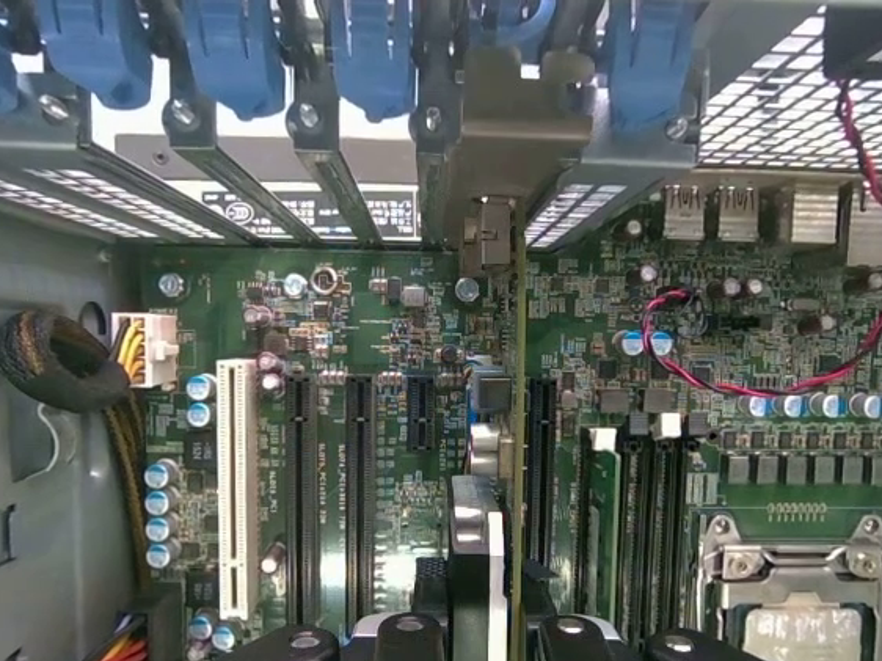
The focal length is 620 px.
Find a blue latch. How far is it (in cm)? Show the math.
Location: (233, 54)
Edges: (191, 65), (278, 47)
Size in the image = sqrt((278 - 191)^2 + (65 - 47)^2) = 89 px
True size: about 1.3 cm
Distance from the camera = focal length * true size / size in the image = 620 * 1.3 / 89 = 9.1 cm
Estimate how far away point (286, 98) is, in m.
0.10
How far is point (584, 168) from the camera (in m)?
0.11
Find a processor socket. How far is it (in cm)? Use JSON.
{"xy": [796, 613], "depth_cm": 21.8}
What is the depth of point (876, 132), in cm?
14.4
